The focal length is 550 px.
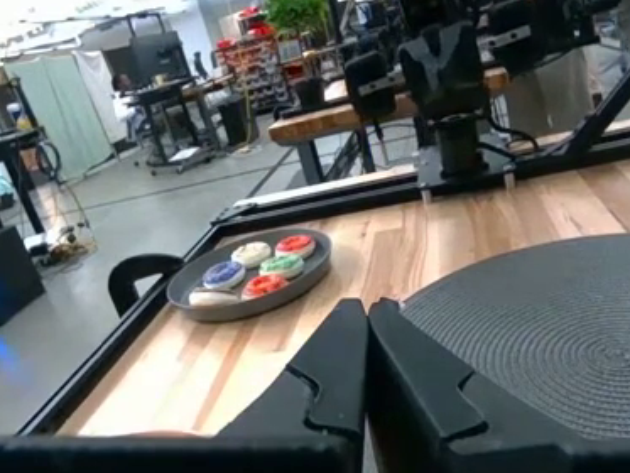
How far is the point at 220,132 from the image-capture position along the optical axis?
5.130 m

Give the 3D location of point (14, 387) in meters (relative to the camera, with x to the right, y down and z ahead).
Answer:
(-1.334, 0.671, 2.428)

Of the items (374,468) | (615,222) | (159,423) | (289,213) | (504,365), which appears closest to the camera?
(374,468)

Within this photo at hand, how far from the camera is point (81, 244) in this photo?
3.954m

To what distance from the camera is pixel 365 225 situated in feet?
2.412

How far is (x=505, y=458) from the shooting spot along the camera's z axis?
0.151ft

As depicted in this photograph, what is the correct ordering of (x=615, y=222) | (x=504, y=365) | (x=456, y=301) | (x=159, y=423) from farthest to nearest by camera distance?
(x=615, y=222) > (x=456, y=301) > (x=159, y=423) > (x=504, y=365)

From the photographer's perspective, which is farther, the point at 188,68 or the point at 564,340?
the point at 188,68

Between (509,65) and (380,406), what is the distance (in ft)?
1.772

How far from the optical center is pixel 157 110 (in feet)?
16.717

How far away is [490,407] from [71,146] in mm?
5308

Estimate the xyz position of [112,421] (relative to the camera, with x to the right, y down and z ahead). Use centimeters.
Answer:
(-17.2, 15.7, 46.5)

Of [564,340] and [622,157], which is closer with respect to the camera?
[564,340]

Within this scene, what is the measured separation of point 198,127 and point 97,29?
51.62 inches

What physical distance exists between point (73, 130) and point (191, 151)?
1033 mm

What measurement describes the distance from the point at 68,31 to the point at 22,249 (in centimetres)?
256.3

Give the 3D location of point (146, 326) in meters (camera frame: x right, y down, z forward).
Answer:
(-0.192, 0.103, 0.625)

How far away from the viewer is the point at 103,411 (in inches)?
18.99

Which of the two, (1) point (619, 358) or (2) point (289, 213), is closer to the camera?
(1) point (619, 358)

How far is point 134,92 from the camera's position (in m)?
4.924

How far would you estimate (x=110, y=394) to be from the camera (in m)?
0.506

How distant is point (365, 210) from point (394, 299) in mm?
285

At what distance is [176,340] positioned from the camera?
22.59 inches
